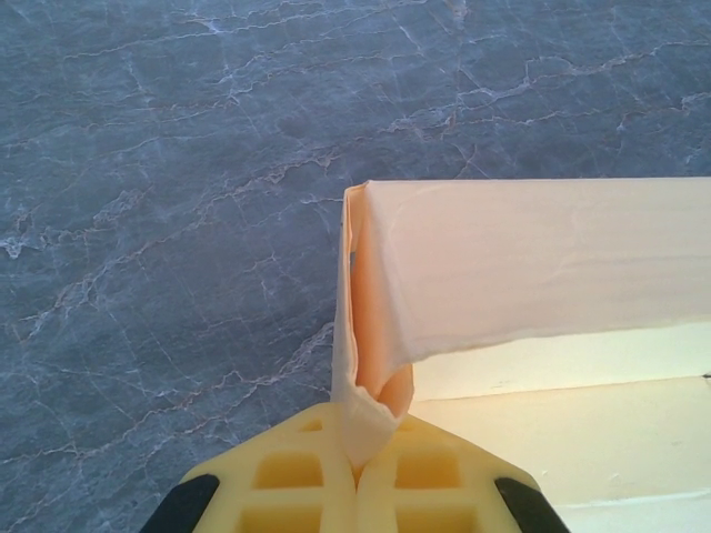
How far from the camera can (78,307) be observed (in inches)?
6.20

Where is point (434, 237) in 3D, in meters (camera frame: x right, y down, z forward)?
(0.014, -0.005, 0.070)

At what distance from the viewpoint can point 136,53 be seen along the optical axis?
0.205 meters

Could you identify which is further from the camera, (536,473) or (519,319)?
(536,473)

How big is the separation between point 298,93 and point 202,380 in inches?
5.43

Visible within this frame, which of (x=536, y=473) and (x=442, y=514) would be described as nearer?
(x=442, y=514)

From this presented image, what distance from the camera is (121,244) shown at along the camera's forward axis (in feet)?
0.553

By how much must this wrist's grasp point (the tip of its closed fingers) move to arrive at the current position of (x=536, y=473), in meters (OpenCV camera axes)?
(0.061, 0.034, 0.051)

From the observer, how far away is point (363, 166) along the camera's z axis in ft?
0.651

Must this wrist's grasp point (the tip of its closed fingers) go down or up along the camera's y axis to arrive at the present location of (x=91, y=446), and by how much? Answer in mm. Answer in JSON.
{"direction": "down", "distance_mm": 24}

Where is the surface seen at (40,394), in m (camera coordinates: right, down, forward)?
(-0.104, 0.043, 0.145)

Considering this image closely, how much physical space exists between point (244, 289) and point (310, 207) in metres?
0.045

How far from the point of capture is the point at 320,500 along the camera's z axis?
0.059m

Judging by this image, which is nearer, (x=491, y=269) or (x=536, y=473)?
(x=491, y=269)

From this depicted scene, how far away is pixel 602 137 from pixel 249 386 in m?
0.213

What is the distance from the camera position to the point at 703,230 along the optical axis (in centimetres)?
7.3

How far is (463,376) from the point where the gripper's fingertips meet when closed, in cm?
5.9

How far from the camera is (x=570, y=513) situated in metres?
0.143

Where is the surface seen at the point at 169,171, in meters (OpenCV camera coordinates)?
(-0.076, -0.041, 0.184)

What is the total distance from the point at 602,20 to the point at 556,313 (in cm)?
28.6

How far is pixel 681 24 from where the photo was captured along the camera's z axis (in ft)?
0.895

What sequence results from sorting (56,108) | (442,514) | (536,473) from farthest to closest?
(56,108) > (536,473) > (442,514)

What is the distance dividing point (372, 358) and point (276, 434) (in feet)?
0.082

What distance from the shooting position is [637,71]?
0.250 metres

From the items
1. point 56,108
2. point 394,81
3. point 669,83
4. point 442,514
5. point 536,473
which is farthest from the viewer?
point 669,83

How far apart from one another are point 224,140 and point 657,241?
17.0 centimetres

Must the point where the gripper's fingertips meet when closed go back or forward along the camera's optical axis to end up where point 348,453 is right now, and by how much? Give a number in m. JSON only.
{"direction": "back", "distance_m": 0.023}
